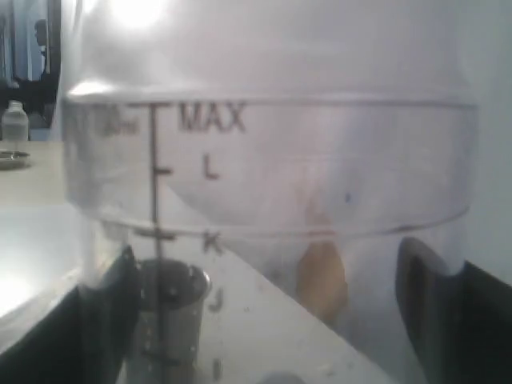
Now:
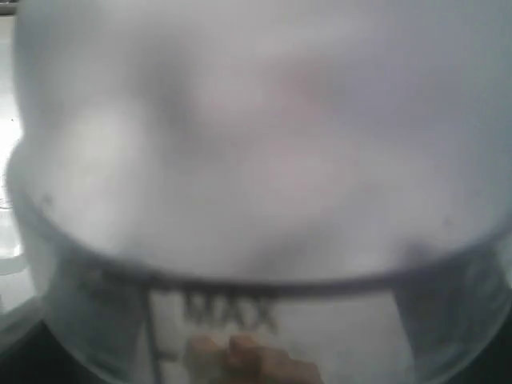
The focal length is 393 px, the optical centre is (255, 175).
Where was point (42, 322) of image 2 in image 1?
on the gripper
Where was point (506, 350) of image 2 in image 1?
on the gripper
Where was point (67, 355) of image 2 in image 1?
on the gripper
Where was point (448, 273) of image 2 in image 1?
on the gripper
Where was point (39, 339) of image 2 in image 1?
on the gripper
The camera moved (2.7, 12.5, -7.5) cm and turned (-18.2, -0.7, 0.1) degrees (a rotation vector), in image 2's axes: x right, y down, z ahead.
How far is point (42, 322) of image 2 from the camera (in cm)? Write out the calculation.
Same point in image 1: it moves with the camera, so can't triangulate
Estimated depth ≈ 7.7 cm
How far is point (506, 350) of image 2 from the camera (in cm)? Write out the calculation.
Same point in image 1: it moves with the camera, so can't triangulate
Estimated depth ≈ 6.9 cm
